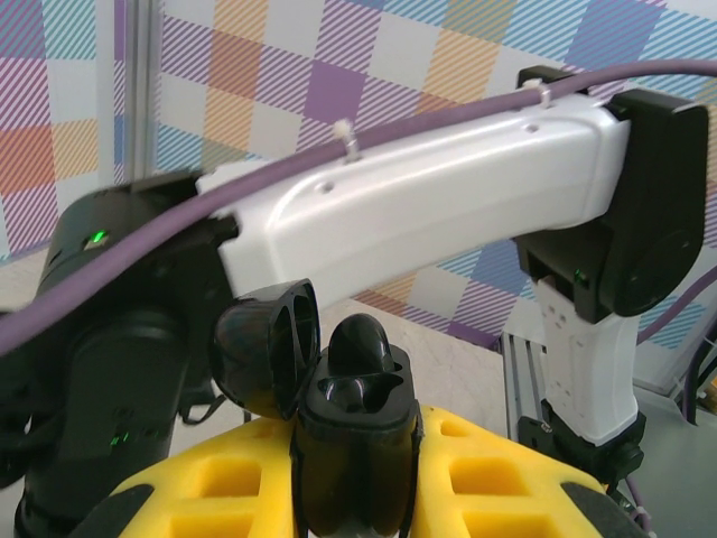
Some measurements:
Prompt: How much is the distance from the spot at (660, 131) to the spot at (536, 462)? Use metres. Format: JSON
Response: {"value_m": 0.172}

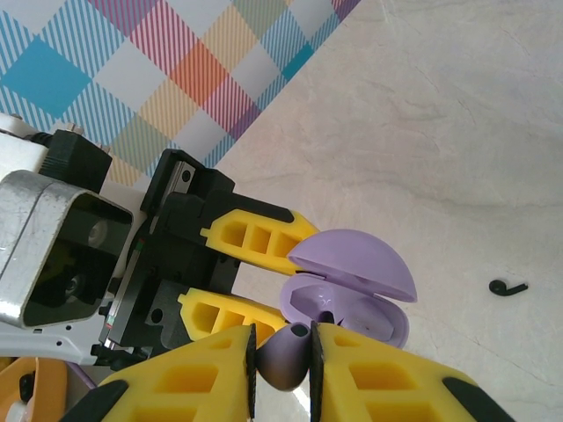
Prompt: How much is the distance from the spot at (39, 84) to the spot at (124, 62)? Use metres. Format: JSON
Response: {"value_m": 0.131}

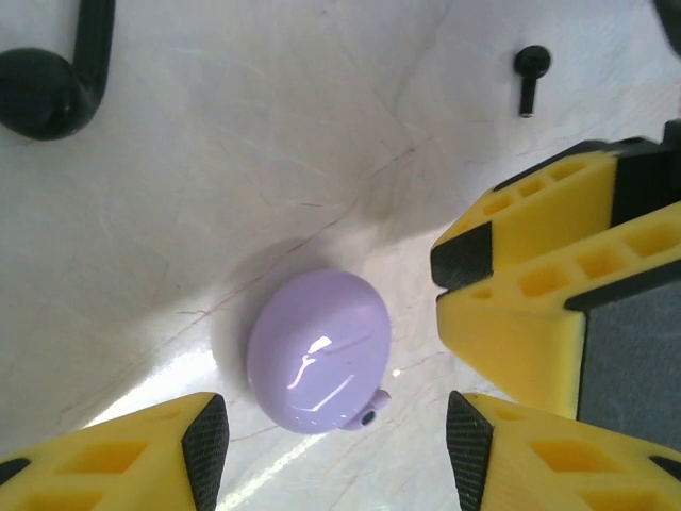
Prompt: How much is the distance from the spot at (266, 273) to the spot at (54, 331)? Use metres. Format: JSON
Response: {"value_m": 0.053}

